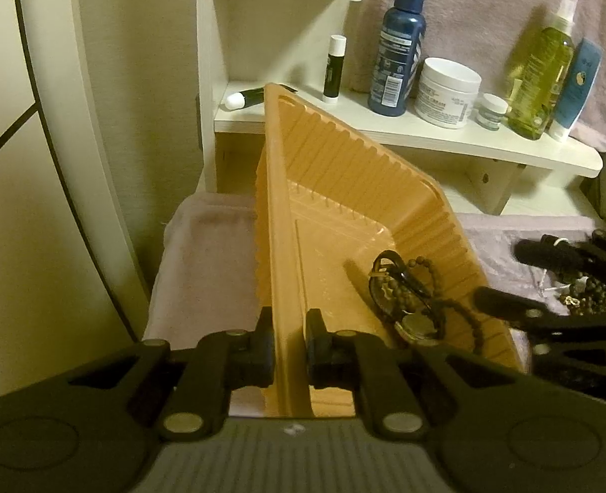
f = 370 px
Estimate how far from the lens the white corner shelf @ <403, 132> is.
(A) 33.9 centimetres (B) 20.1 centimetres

A

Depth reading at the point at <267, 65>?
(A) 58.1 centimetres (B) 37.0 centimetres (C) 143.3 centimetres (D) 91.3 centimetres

B

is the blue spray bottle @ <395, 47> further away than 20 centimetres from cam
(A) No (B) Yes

B

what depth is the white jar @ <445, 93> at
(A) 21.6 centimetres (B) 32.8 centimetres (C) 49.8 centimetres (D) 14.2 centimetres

B

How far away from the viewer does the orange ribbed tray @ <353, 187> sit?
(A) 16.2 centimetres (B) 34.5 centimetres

B

